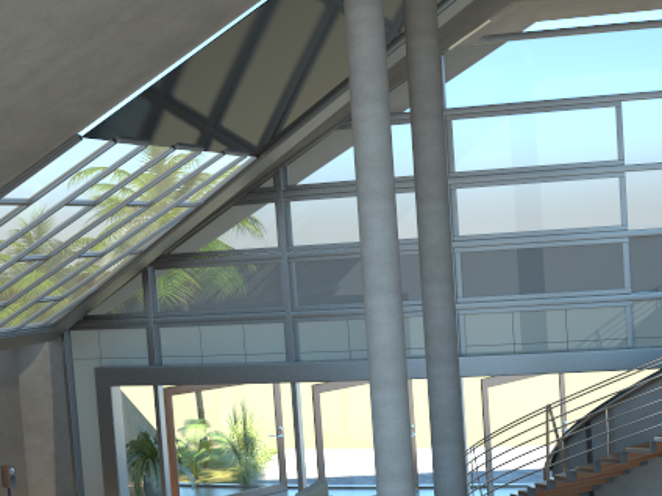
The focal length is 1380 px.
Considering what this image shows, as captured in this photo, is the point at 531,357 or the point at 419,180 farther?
the point at 531,357

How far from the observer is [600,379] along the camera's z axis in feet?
116

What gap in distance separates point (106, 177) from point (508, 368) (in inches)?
252

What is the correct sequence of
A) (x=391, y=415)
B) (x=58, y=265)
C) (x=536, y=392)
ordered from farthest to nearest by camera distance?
(x=536, y=392)
(x=58, y=265)
(x=391, y=415)

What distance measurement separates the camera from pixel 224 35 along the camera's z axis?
45.6ft

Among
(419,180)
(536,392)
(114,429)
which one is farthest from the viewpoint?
(114,429)

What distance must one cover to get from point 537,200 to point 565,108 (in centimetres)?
132

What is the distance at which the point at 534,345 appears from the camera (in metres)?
19.4

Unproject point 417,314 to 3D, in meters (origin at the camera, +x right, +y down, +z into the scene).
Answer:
(1.25, 0.95, 19.86)

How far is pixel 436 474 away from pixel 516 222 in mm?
4915

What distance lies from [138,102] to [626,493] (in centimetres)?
677

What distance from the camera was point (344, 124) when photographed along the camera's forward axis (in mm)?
20124

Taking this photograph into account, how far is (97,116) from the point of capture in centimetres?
1419

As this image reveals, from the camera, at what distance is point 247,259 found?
2077 centimetres

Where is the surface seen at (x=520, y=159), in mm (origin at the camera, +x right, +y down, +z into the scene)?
(2653, -1229, 19375)

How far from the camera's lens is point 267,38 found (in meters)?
14.7

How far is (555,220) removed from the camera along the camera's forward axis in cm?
1926

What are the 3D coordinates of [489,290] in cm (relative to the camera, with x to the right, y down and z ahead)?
(225, 61, 1953)

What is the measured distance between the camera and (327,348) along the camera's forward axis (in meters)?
20.4

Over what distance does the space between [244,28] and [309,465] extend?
12166mm

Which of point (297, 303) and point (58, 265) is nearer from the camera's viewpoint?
point (58, 265)

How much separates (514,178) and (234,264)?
4.47m

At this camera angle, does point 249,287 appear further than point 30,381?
No
